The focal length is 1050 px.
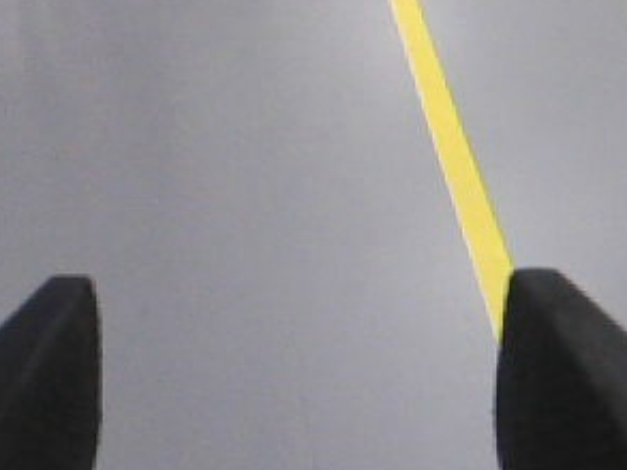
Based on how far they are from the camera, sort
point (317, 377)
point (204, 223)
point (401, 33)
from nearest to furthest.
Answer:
point (317, 377) < point (204, 223) < point (401, 33)

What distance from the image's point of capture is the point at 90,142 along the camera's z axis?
5.436ft

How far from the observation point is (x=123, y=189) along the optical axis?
5.185 ft

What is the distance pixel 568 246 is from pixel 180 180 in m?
0.578

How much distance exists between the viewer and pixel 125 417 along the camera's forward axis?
1296 millimetres

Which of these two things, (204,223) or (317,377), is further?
(204,223)

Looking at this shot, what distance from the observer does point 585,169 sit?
1.668 meters

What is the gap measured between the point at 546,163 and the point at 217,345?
2.058 ft

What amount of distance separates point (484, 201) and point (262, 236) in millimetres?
343

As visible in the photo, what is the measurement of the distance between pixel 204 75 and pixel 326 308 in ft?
1.836

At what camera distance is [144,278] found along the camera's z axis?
4.778ft

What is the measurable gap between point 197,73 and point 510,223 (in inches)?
23.51

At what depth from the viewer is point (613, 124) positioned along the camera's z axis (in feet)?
5.764

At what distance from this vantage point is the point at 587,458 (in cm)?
9.8

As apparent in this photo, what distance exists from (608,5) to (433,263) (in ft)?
2.724

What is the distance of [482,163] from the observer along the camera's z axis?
166.9cm

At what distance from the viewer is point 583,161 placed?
1.686 metres

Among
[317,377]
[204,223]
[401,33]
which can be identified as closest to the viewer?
[317,377]

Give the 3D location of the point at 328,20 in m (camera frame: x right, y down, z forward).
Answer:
(0.029, -0.400, 1.944)

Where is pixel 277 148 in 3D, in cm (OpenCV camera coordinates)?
(-5.7, -13.6, 166.8)

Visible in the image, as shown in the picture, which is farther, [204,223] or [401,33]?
[401,33]

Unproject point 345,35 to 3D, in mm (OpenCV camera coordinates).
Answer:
(60, -365, 1910)
